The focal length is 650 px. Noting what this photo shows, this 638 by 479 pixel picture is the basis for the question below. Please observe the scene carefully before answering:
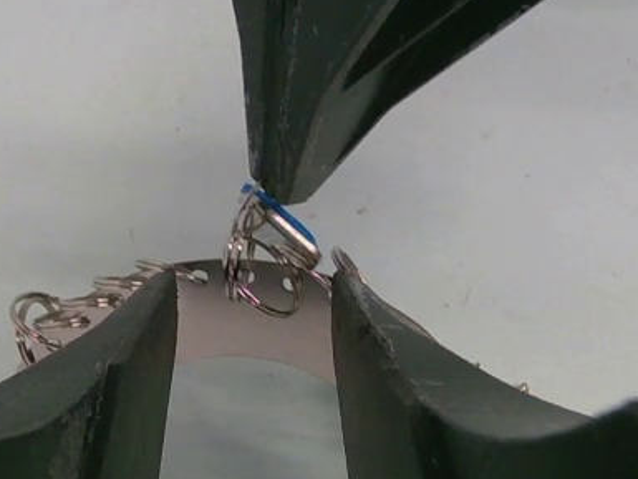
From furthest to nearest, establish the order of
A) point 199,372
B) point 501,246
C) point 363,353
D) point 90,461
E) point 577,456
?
point 501,246, point 199,372, point 363,353, point 90,461, point 577,456

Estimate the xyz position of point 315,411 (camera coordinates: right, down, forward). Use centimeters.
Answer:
(-0.2, 6.2, 23.8)

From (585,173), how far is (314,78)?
205mm

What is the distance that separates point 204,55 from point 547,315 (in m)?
0.186

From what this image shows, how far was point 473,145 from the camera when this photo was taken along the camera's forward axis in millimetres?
281

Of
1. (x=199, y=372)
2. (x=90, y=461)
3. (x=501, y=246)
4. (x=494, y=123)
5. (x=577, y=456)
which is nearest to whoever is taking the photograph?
(x=577, y=456)

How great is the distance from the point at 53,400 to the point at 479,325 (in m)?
0.199

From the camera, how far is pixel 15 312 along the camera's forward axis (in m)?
0.243

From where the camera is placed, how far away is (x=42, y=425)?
0.064m

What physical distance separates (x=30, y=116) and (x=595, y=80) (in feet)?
0.835

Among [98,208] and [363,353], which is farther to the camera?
[98,208]

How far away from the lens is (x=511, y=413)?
0.077m

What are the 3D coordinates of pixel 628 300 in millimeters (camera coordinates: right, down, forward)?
(117, 23, 258)

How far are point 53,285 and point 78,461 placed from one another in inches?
7.89

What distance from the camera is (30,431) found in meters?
0.058

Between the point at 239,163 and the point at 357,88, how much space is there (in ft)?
0.535

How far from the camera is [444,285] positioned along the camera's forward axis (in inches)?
10.16

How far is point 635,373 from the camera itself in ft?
0.814

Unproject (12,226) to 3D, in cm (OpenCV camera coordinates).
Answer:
(-13.0, -0.5, 26.3)

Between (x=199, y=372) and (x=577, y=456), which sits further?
(x=199, y=372)

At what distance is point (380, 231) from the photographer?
26.6 cm

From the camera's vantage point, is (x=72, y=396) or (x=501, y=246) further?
(x=501, y=246)

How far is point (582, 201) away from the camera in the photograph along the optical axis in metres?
0.273
